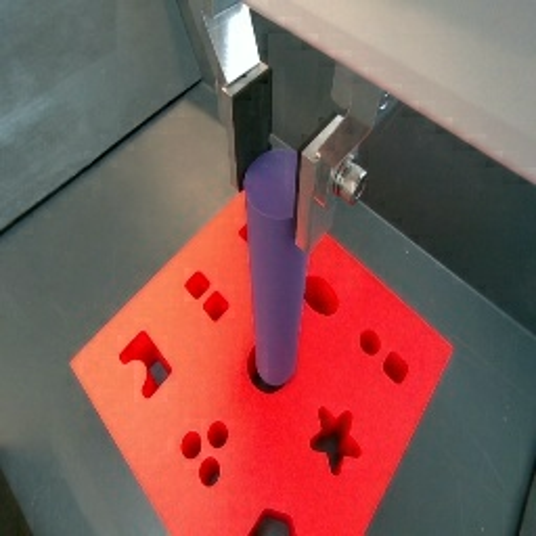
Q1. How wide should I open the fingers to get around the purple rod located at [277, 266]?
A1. Close to 2.6 cm.

